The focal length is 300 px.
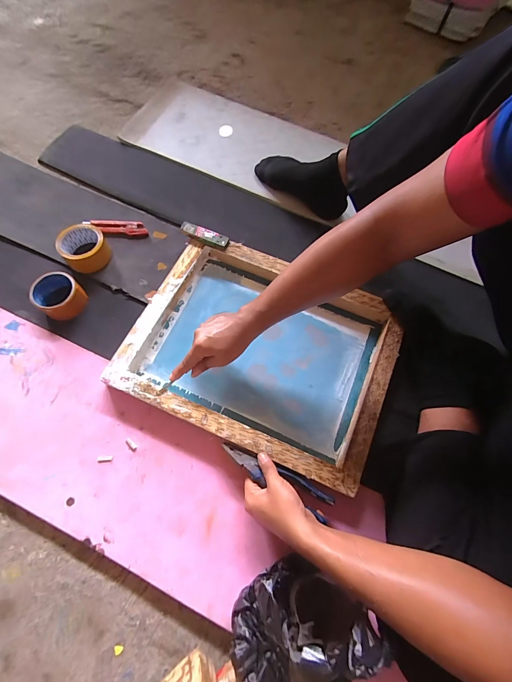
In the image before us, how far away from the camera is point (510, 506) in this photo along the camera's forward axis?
1.303 feet

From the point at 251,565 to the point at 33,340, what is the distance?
57.1 centimetres

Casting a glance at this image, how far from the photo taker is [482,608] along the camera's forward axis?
0.284 meters

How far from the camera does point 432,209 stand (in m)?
0.328

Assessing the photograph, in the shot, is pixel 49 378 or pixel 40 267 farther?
pixel 40 267

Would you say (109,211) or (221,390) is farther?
(109,211)

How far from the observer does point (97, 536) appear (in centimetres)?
45.5

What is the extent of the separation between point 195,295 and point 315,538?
47.6cm

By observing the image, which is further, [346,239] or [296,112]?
[296,112]

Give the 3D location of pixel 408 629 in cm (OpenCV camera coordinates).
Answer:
(15.7, 29.8, 29.9)

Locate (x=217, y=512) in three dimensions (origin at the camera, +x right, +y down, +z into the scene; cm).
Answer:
(-6.4, 28.5, 48.2)

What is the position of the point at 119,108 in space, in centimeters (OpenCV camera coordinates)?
(-37.6, -63.8, 84.1)

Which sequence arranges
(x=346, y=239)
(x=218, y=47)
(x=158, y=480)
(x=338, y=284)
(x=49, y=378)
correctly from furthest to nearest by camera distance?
(x=218, y=47) → (x=49, y=378) → (x=158, y=480) → (x=338, y=284) → (x=346, y=239)

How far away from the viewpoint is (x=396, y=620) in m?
0.307

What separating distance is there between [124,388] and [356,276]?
1.374ft

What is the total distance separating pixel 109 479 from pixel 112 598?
0.557ft

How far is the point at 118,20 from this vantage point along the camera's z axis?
0.958m

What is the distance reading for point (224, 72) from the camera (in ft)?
3.029

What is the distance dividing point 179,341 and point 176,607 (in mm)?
437

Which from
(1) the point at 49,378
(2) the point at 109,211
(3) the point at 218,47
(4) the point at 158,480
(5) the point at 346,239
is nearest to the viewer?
(5) the point at 346,239

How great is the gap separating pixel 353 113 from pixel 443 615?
3.647 ft

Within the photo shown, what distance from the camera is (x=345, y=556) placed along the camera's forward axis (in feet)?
1.172

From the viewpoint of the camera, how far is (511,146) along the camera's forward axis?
0.864ft
